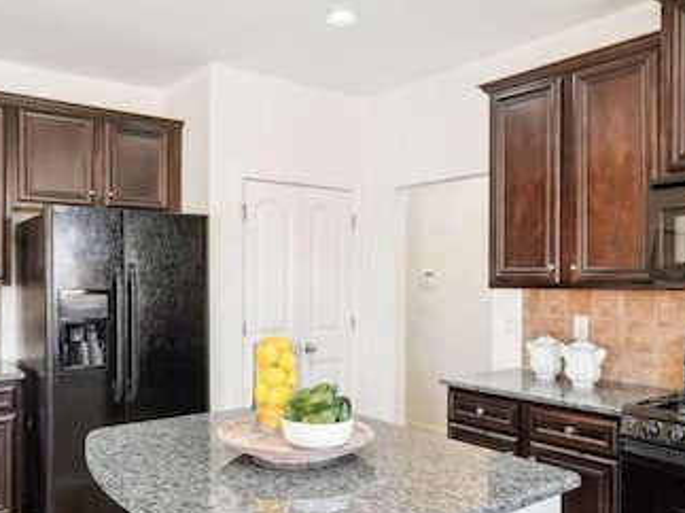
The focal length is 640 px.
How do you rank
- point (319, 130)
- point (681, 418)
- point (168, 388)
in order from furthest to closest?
point (319, 130), point (168, 388), point (681, 418)

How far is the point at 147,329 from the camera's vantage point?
355 centimetres

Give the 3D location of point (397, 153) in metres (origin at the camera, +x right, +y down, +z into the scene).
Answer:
(0.37, -0.70, 4.50)

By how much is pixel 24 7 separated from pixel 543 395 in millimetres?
3056

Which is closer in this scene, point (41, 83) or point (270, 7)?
point (270, 7)

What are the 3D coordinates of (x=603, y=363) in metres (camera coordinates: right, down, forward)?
(1.30, 0.54, 3.29)

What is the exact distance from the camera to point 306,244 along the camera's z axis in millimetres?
4382

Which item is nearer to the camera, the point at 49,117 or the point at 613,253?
the point at 613,253

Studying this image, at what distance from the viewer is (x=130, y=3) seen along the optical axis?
121 inches

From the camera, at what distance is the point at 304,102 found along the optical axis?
4426 mm

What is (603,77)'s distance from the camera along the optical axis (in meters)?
2.99

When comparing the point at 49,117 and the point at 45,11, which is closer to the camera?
the point at 45,11

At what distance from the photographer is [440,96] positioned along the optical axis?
4.21 m

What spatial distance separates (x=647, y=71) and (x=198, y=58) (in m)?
2.42

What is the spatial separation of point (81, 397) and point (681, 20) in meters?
3.28

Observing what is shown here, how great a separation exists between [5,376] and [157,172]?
1573mm

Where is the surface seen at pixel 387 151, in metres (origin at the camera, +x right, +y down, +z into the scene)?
(0.30, -0.73, 4.59)

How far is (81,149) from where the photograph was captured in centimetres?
388

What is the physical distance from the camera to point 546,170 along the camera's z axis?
10.5 feet

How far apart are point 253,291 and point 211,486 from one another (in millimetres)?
2672

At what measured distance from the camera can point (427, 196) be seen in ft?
19.4

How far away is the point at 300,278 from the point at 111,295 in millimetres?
1328

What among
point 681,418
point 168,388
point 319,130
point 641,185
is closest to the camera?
point 681,418
